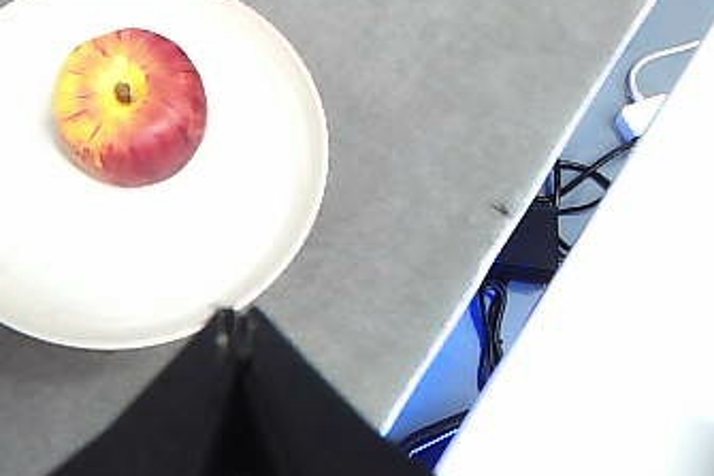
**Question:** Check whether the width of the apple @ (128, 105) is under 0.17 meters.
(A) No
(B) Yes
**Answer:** B

